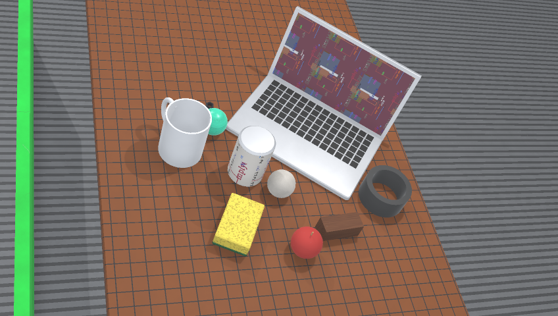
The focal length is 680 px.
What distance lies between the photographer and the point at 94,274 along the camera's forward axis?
6.787 ft

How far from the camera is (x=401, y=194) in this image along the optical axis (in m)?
1.431

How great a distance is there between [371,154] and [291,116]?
0.636 feet

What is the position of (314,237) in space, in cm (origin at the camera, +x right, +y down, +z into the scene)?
(6.7, 14.9, 126.1)

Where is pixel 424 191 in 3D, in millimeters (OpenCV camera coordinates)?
(567, 130, 2646)

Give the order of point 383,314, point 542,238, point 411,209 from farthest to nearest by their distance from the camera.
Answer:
1. point 542,238
2. point 411,209
3. point 383,314

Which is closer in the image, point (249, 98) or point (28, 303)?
point (28, 303)

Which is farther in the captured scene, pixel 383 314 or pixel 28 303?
pixel 383 314

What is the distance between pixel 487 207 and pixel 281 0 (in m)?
1.380

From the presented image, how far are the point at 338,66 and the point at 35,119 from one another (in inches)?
51.97

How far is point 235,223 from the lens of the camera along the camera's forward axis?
4.139 ft

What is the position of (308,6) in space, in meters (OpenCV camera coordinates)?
(0.077, -0.395, 1.770)

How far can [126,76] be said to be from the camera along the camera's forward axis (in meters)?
1.455

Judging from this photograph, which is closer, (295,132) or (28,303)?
(28,303)

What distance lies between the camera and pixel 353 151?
148.0cm

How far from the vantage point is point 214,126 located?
1.378 metres

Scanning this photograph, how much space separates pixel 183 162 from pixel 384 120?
0.462m

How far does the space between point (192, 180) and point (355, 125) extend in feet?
1.361

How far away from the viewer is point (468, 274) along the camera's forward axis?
2.455m

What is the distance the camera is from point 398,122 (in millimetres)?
2844

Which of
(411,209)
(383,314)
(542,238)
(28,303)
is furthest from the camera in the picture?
(542,238)

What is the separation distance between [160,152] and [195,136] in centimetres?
10.5

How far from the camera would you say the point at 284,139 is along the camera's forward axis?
1.450 m
